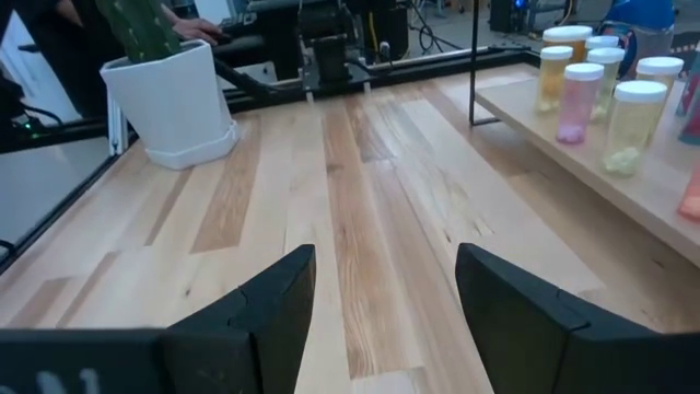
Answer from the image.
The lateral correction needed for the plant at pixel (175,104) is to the left.
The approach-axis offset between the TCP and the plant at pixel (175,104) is 35.6 centimeters.
